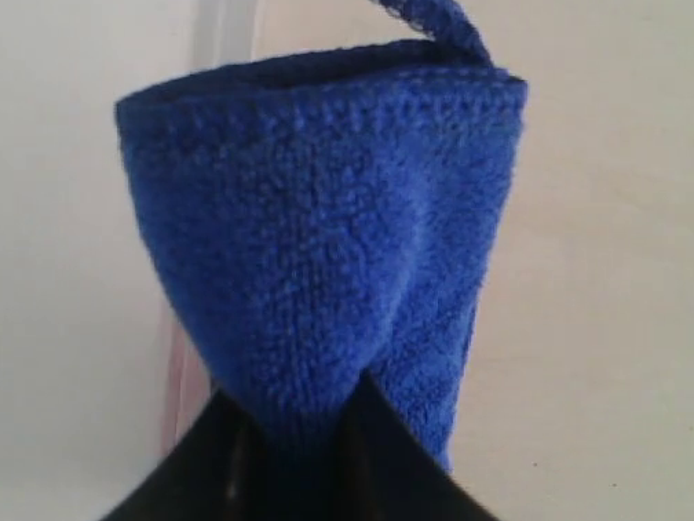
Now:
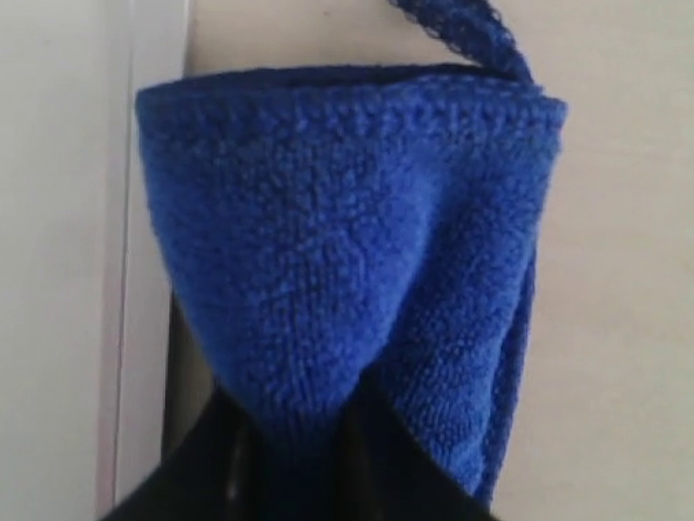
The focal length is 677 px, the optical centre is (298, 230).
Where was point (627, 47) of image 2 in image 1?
[540, 16]
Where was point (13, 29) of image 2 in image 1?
[97, 3]
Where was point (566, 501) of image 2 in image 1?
[508, 371]
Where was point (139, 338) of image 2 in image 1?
hidden
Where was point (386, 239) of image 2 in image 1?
moved
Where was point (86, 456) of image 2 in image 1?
[139, 331]
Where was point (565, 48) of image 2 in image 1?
[495, 17]
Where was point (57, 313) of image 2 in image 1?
[121, 217]
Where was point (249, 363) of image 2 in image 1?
moved
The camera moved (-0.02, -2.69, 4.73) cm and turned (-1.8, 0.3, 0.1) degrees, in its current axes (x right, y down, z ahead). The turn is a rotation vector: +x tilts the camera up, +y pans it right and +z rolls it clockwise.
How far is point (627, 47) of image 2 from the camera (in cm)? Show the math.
Match in image 1: (540, 16)
Lens distortion: small
Without the rotation = (540, 16) rotated by (1.8, -0.3, -0.1) degrees = (538, -8)
Parallax in x = 538 - 627 = -89 px
Pixels from centre = 538 - 298 = 240 px
Depth = (focal length * move right - pixels from centre * move ahead) / parallax = (677 * (-0.02) - 240 * 4.73) / (-89) = (-13.54 - 1135.2) / (-89) = -1148.74 / (-89) = 12.9 cm
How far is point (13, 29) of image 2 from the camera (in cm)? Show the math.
Match in image 1: (97, 3)
Lens distortion: small
Without the rotation = (97, 3) rotated by (1.8, -0.3, -0.1) degrees = (90, -21)
Parallax in x = 90 - 13 = 77 px
Pixels from centre = 90 - 298 = -208 px
Depth = (focal length * move right - pixels from centre * move ahead) / parallax = (677 * (-0.02) - (-208) * 4.73) / 77 = (-13.54 - (-983.84)) / 77 = 970.3 / 77 = 12.6 cm
